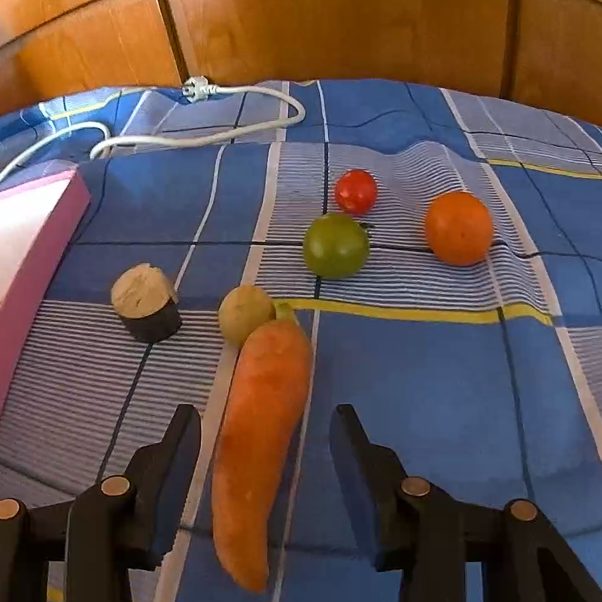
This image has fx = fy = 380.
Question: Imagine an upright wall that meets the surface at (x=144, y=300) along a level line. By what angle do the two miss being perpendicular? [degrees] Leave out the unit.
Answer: 12

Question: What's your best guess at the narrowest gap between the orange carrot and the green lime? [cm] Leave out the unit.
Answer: 3

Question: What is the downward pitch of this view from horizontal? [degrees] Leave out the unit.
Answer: 49

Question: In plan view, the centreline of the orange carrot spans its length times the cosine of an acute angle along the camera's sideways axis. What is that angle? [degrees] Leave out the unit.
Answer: 80

